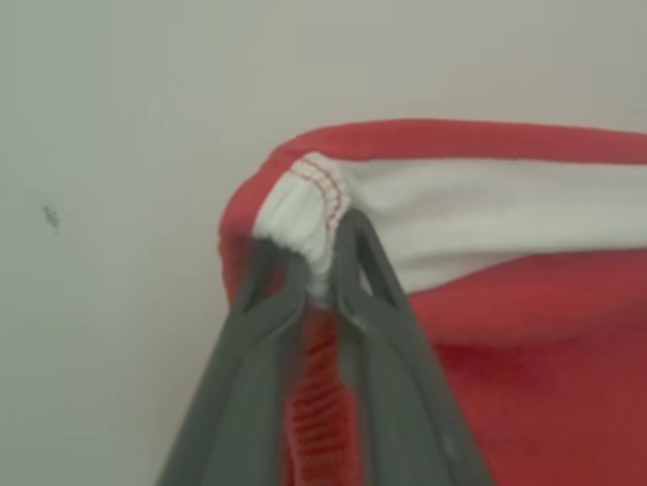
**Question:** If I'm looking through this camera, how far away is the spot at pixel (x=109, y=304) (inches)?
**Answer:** 8.2 in

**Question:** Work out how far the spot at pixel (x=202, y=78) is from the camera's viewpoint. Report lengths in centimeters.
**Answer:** 19.9 cm

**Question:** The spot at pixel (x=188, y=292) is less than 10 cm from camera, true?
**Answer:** No

